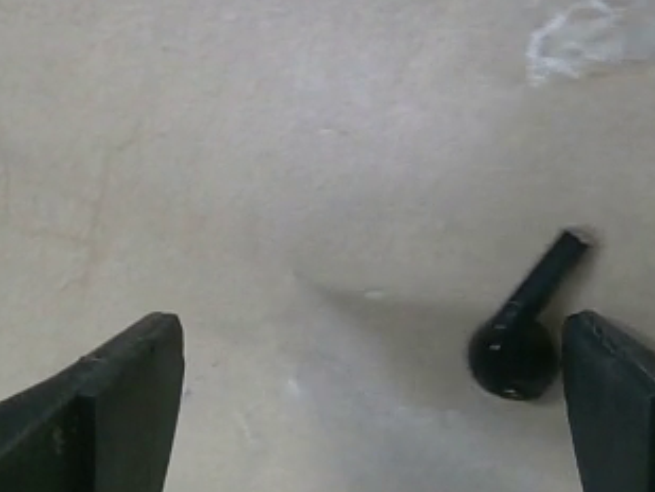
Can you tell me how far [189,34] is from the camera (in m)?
0.175

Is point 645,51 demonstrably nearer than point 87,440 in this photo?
No

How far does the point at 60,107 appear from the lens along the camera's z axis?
0.631 feet

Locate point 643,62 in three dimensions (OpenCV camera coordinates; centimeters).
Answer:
(5.4, -3.1, 13.8)

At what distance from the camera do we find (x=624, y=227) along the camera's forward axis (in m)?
0.143

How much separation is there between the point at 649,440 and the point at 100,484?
0.227ft

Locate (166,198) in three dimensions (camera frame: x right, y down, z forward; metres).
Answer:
(-0.035, -0.010, 0.184)

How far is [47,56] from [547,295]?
0.123 metres

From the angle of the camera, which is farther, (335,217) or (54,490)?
(335,217)

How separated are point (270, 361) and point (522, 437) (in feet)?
0.182

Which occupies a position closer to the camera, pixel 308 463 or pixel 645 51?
pixel 645 51

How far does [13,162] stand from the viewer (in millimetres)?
201

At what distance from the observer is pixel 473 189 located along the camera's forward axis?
0.154 m

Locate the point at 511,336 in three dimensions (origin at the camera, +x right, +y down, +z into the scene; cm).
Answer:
(3.4, 1.7, 15.2)

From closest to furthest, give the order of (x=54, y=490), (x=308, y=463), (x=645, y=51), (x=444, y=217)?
(x=54, y=490) < (x=645, y=51) < (x=444, y=217) < (x=308, y=463)

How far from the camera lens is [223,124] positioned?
175 millimetres

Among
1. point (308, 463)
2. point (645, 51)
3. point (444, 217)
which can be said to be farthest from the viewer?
point (308, 463)

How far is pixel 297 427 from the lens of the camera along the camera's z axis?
17.9 centimetres

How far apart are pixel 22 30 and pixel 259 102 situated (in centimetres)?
6.4

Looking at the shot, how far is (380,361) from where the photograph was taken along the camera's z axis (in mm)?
168

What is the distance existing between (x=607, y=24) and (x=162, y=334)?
9.1 cm

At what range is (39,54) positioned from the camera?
0.193 meters

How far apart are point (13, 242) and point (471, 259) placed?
114 millimetres
